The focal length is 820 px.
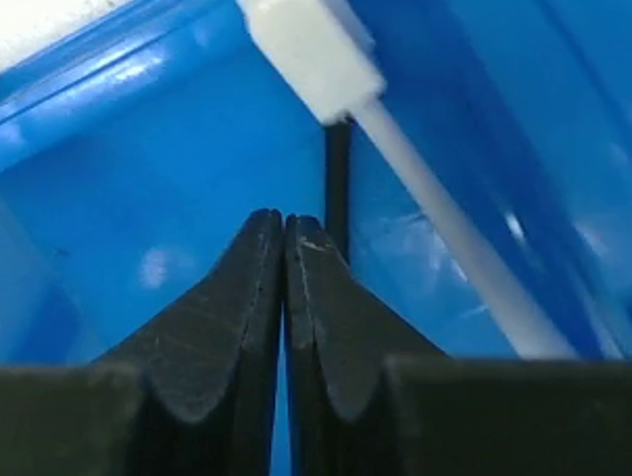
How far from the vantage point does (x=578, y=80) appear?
112 millimetres

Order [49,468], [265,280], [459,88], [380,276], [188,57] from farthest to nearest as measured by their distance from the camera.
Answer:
[380,276] → [459,88] → [188,57] → [265,280] → [49,468]

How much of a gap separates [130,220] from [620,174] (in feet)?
0.494

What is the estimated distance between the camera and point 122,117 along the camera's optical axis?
21.6cm

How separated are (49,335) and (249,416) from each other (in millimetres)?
154

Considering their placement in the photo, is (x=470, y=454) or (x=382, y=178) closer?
(x=470, y=454)

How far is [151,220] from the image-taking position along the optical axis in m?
0.229

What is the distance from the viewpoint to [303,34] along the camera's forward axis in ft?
0.438

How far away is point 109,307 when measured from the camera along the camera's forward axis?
0.794 ft

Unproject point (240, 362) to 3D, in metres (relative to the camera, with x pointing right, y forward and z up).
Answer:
(-0.008, 0.085, -0.012)

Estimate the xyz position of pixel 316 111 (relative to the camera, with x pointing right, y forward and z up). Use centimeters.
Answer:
(0.0, 14.3, 2.2)

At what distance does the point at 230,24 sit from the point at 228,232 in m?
0.087

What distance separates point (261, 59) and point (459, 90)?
0.052 meters

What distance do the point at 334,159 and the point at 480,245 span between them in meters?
0.047

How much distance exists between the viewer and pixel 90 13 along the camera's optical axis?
0.676 ft

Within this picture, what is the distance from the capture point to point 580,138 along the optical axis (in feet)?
0.365

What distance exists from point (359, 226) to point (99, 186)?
0.073 meters

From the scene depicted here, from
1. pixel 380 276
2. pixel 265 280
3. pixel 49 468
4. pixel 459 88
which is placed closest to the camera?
pixel 49 468

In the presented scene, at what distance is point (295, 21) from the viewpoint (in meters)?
0.132

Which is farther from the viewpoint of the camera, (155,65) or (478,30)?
(155,65)

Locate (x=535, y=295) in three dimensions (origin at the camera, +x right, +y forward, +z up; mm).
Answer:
(62, 240, -16)

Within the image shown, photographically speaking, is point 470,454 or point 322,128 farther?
point 322,128

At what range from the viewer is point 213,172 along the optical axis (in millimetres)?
223
